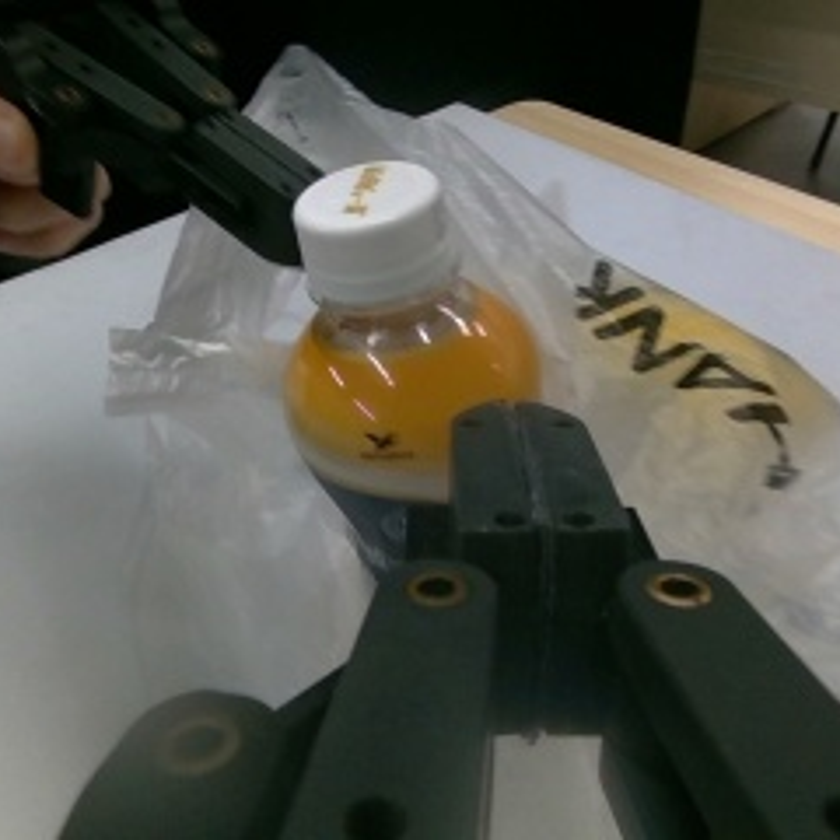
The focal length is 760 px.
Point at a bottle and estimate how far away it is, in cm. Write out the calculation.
Location: (414, 348)
Edges: (289, 413), (491, 294)
Size in the image = √((491 − 289)² + (413 − 294)²) = 234 px
Real size ≈ 5.1 cm
Depth = focal length × real size ÷ size in the image = 760 × 5.1 ÷ 234 = 16.6 cm
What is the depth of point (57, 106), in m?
0.185
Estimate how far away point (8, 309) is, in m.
0.488
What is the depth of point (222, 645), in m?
0.272
